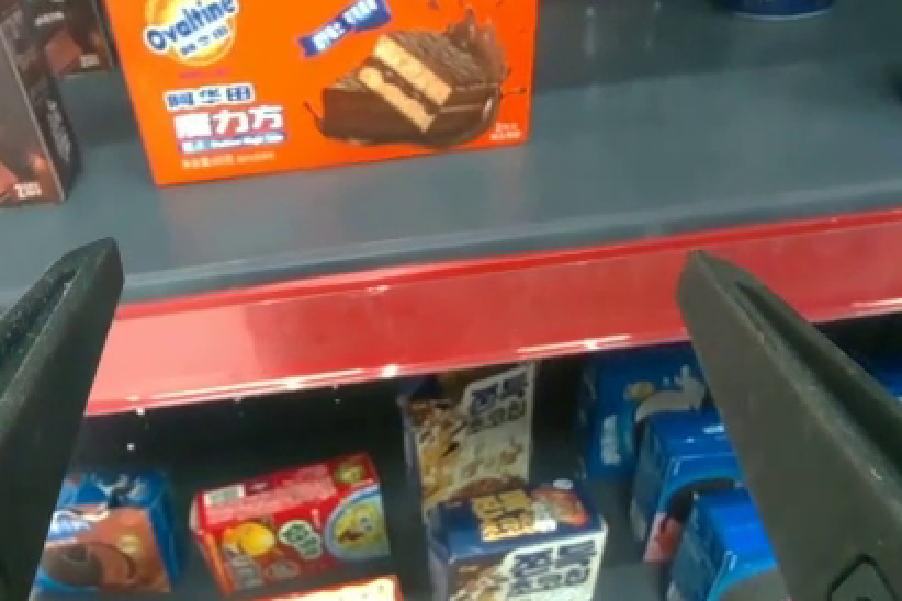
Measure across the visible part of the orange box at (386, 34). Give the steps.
Actual size ≈ 17.2 cm
Opposite edges: (123, 63), (533, 19)
Apparent size = √((533 − 123)² + (63 − 19)²) = 412 px
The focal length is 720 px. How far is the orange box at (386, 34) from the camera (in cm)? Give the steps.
Distance from the camera = focal length × actual size ÷ apparent size = 720 × 17.2 ÷ 412 = 30.1 cm
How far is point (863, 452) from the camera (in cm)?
8.2
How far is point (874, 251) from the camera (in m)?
0.285
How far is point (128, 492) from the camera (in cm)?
61.4
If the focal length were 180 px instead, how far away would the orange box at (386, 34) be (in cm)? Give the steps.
Distance from the camera = focal length × actual size ÷ apparent size = 180 × 17.2 ÷ 412 = 7.5 cm
